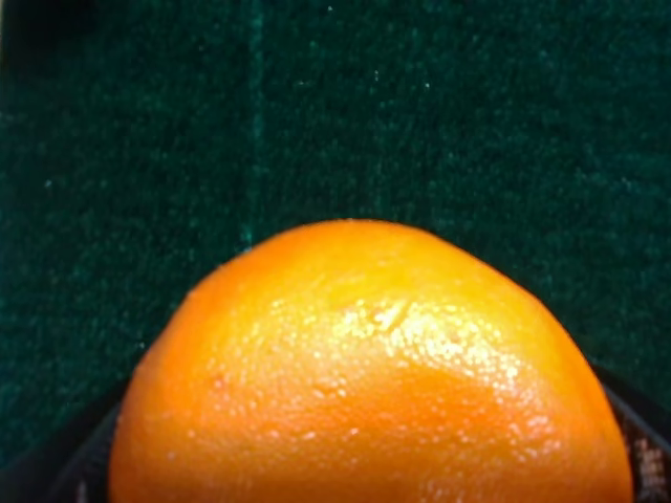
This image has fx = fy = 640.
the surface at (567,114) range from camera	160 millimetres.
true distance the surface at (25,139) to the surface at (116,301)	42 millimetres.
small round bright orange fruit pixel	(362,378)
